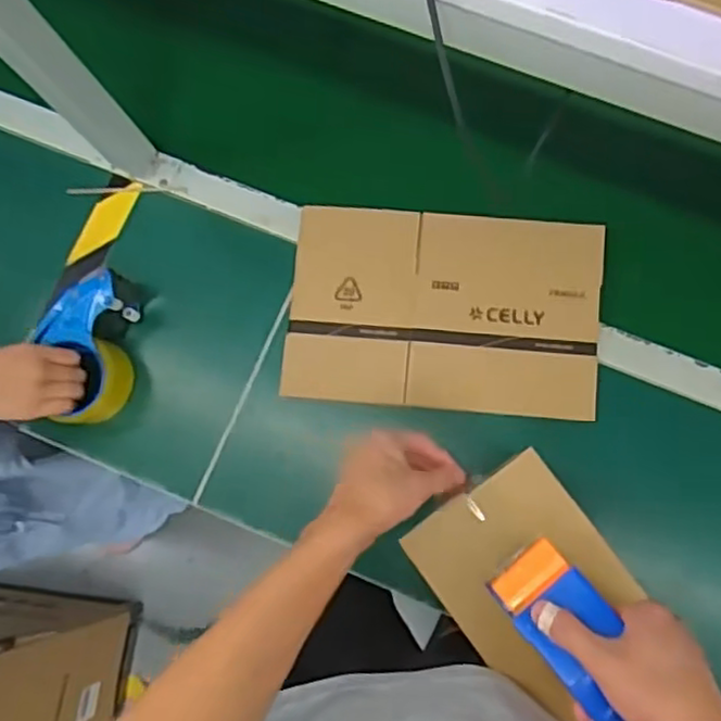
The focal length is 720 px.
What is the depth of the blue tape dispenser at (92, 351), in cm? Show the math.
Endpoints: (95, 269), (94, 424)
Physical span ≈ 16.5 cm
Apparent span = √((95 - 94)² + (424 - 269)²) = 155 px
Distance = focal length × physical span / apparent span = 720 × 16.5 / 155 = 76.6 cm
